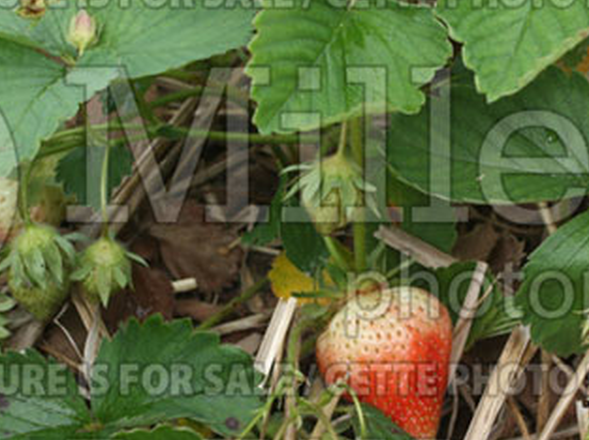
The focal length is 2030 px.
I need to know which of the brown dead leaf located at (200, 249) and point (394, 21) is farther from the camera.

the brown dead leaf located at (200, 249)

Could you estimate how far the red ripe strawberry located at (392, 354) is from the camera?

20.0 in

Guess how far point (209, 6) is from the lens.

20.0 in

